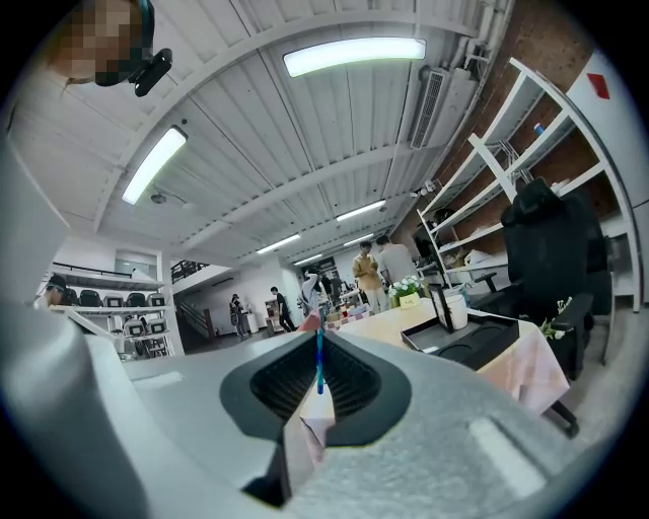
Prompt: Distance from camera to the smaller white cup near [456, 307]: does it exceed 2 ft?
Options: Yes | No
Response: No

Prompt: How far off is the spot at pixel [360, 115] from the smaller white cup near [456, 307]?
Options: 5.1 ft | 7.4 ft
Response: 7.4 ft

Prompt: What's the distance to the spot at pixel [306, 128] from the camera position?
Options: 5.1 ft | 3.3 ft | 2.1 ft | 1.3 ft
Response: 5.1 ft

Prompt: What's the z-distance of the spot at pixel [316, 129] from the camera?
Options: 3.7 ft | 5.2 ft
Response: 5.2 ft

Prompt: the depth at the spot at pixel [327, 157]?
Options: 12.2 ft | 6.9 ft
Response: 6.9 ft

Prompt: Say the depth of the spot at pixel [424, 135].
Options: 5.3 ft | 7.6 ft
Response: 5.3 ft

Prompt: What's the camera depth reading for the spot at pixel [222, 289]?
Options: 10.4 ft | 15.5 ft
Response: 15.5 ft

